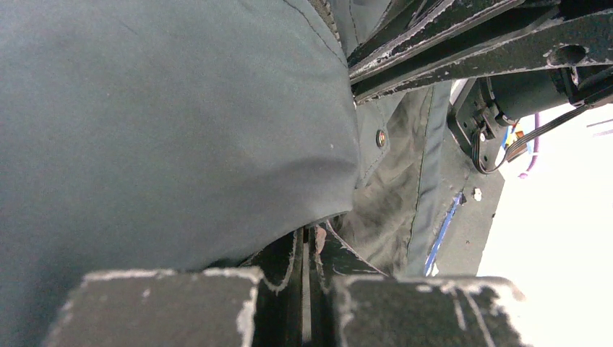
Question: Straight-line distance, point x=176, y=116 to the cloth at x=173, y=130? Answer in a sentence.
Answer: The distance is about 0.4 centimeters.

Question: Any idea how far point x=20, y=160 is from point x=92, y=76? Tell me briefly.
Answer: Straight line: 2.3 centimeters.

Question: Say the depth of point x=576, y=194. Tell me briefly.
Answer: About 45.0 centimeters.

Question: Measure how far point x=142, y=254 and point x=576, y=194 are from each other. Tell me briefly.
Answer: About 56.8 centimeters, straight-line.

